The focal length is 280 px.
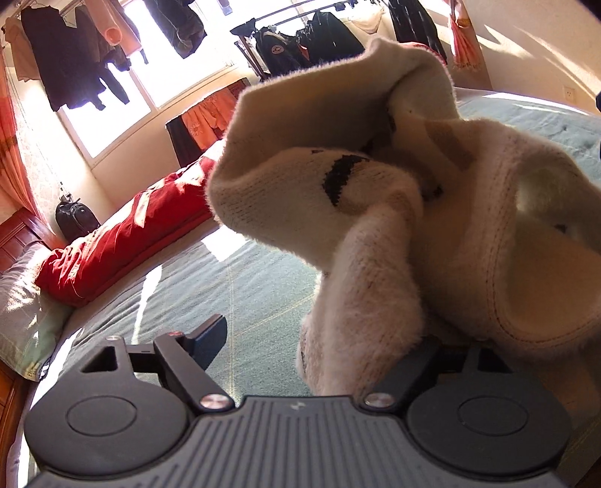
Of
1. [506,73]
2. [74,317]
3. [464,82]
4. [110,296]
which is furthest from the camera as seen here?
[464,82]

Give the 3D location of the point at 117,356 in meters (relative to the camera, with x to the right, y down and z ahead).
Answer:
(-0.058, 0.033, 0.072)

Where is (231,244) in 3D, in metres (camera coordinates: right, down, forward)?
(-0.137, -0.019, 0.568)

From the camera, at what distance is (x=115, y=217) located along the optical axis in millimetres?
1048

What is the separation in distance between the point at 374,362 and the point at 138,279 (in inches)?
30.30

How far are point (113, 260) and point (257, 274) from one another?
2.092 ft

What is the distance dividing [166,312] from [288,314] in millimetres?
283

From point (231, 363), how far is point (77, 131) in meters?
2.749

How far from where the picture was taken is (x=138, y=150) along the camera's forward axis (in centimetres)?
202.3

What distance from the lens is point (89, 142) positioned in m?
1.882

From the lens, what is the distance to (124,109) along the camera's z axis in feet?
6.092

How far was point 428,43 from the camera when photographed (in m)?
1.440

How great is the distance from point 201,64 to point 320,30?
1032 millimetres

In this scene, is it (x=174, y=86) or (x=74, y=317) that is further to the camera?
(x=174, y=86)

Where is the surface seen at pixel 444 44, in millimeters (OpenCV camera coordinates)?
(1145, -1631, 1494)

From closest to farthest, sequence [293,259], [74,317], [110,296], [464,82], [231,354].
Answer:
[231,354] < [293,259] < [110,296] < [74,317] < [464,82]

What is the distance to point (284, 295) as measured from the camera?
356mm

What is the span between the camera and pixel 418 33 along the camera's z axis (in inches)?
57.25

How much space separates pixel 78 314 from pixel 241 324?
87.6cm

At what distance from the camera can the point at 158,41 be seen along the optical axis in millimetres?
1566

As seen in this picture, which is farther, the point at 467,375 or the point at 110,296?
the point at 110,296

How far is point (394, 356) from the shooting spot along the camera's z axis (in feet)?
0.273
